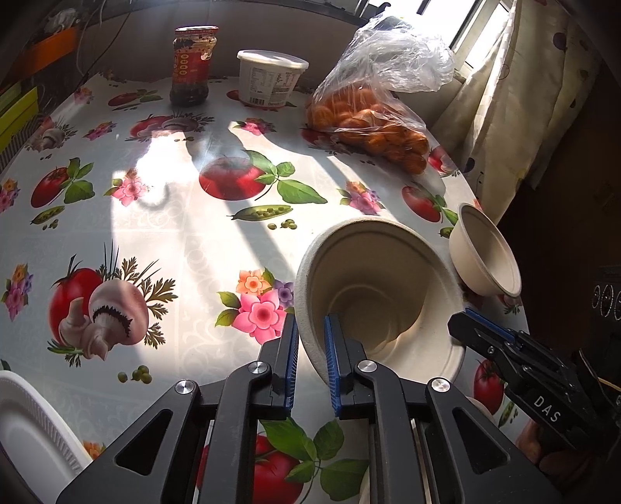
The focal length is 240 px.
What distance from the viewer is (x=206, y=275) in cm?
16.1

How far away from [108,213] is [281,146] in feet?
0.70

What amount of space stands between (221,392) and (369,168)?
31.7 cm

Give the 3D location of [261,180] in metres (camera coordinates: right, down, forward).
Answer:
(-0.048, -0.081, 0.229)

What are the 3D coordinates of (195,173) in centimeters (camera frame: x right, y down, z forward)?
(-11.4, -8.7, 20.9)

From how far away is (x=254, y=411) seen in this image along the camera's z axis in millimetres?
66

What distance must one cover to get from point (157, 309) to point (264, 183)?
0.510 feet

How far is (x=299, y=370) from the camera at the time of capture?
14.7 cm

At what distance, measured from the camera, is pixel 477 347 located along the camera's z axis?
0.12m

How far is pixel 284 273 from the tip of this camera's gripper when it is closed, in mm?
60

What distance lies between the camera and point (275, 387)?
73 millimetres

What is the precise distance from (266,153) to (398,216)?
17.3cm

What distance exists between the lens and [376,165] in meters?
0.32

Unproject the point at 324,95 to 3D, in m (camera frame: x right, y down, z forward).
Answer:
(0.022, -0.235, 0.279)

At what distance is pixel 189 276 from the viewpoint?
0.16 meters

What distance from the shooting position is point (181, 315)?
5.57 inches

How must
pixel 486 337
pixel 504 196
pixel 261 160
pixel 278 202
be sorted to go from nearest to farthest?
pixel 486 337 → pixel 278 202 → pixel 261 160 → pixel 504 196

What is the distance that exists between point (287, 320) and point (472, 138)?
0.61 meters

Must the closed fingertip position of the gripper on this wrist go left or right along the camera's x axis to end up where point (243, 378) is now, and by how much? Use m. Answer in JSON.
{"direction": "left", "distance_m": 0.022}

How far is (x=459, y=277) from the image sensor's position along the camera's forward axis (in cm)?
24.4

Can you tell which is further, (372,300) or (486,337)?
(372,300)

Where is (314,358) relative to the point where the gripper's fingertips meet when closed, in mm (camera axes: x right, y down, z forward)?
(3, 11, -25)

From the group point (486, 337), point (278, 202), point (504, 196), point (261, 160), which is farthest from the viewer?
point (504, 196)

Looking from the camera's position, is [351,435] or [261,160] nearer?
[351,435]

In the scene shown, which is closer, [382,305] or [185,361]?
[185,361]

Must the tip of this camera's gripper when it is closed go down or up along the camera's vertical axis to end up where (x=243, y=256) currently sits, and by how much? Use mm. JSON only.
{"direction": "up", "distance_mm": 38}

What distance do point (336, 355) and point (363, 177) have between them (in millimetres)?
255
